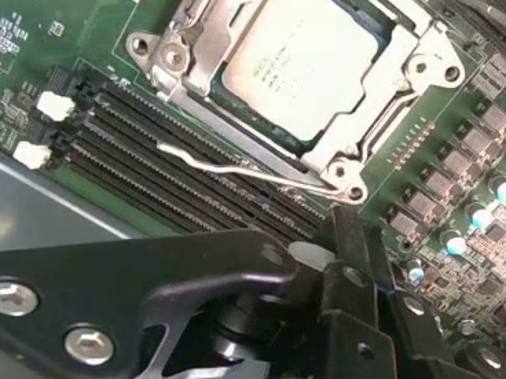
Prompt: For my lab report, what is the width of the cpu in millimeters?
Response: 44mm.

